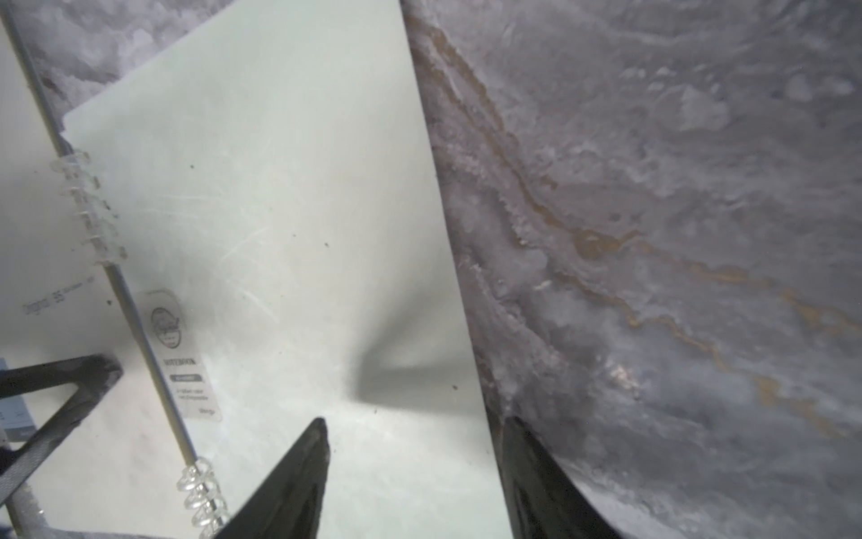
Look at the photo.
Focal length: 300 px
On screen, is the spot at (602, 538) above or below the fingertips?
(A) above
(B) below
B

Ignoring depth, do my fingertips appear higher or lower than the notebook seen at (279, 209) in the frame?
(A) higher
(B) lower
B

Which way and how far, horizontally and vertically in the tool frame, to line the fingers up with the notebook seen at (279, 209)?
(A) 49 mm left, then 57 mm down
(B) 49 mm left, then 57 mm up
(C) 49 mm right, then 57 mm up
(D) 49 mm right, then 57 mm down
B

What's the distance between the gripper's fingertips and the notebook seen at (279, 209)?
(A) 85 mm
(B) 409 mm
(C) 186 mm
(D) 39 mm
A

